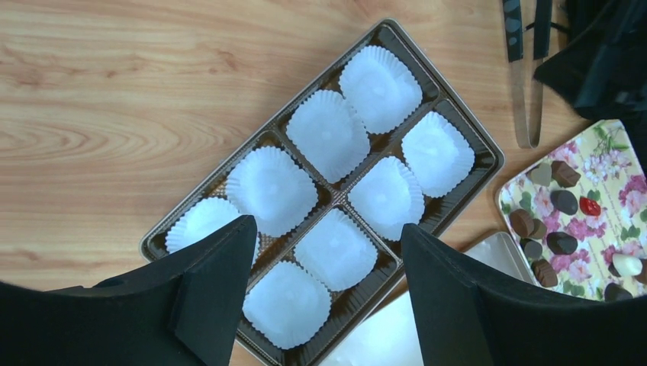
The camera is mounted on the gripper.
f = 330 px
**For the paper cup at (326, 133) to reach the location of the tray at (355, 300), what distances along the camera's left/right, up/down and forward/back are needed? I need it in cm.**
3.0 centimetres right, then 17.7 centimetres down, then 1.6 centimetres back

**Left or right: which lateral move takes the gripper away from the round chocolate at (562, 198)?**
Left

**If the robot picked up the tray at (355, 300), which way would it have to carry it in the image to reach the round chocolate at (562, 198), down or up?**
Up

